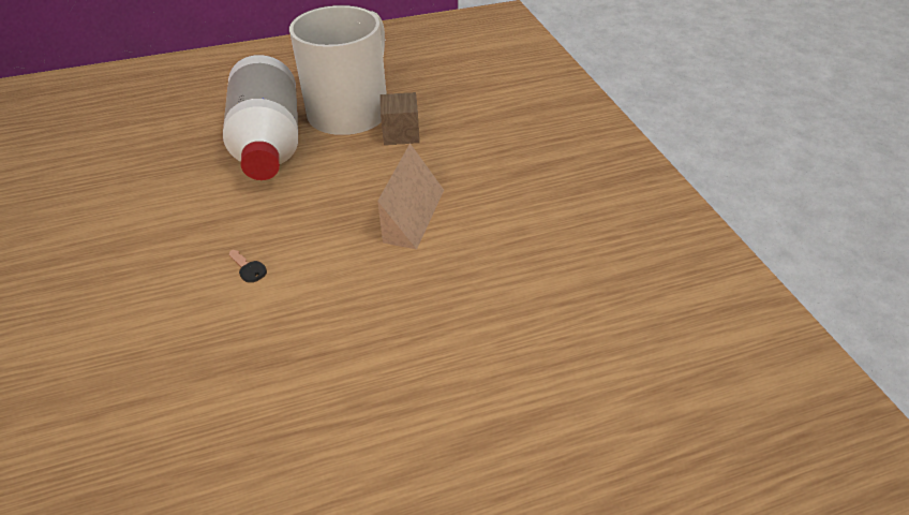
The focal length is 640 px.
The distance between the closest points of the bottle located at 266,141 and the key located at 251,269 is 0.068 m.
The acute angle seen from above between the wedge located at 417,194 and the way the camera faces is 16 degrees.
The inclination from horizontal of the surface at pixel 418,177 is 57 degrees.
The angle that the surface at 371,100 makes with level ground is 90 degrees.
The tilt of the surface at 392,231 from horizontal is 89 degrees.
